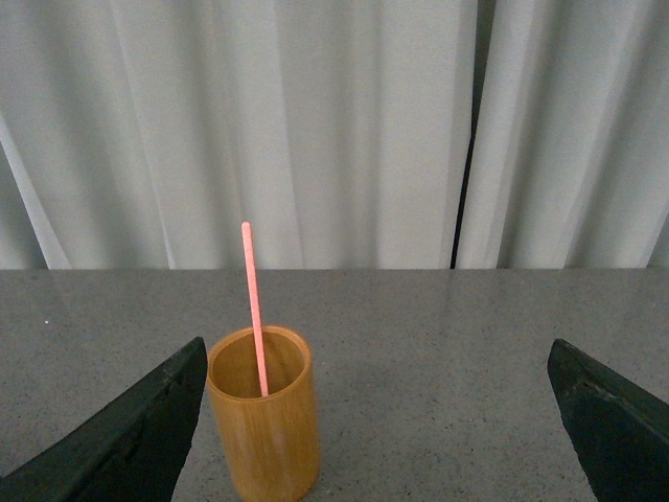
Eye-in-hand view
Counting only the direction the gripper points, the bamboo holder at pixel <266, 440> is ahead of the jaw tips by 4.3 in.
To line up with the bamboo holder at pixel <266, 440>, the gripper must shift left.
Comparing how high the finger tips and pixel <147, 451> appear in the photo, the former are higher.
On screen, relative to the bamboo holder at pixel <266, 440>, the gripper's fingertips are higher.
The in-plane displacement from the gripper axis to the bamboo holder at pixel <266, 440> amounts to 2.2 in to the left and 7.3 in down.
